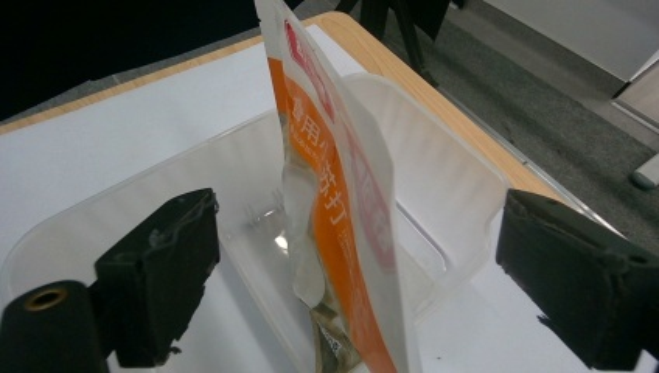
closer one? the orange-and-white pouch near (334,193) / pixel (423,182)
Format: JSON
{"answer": "orange-and-white pouch near (334,193)"}
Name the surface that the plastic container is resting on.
A white tabletop with a wood-coloured edge
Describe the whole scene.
An orange-and-white packet with Chinese writing stands upright between two black gripper fingers. Behind and below it is a translucent plastic container on a white table with a wood-coloured edge. Grey carpet is visible beyond the table.
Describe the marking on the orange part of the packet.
White Chinese characters
